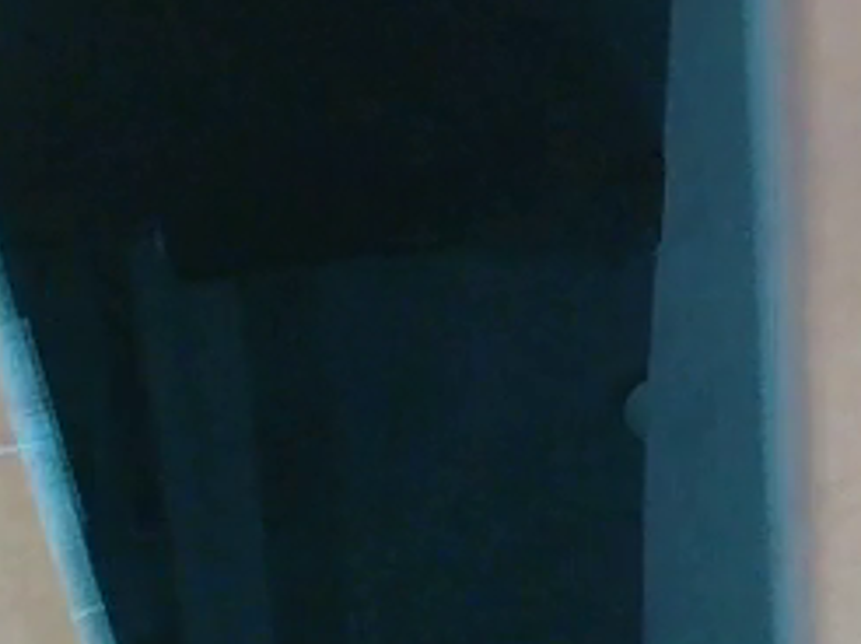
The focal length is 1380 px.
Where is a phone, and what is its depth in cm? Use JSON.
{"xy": [337, 26], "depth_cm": 12.2}
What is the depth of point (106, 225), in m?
0.125
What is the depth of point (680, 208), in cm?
13.5
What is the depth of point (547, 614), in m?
0.149
